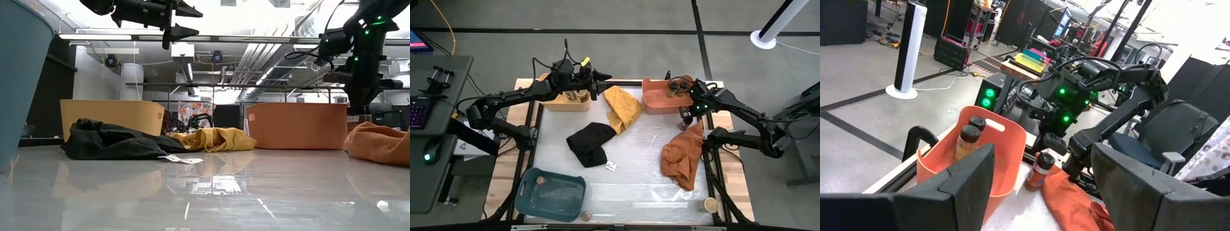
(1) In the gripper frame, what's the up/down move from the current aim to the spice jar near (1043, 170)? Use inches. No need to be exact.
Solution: Should be 10 inches down.
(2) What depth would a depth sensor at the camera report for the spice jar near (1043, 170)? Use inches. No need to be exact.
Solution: 21 inches or so.
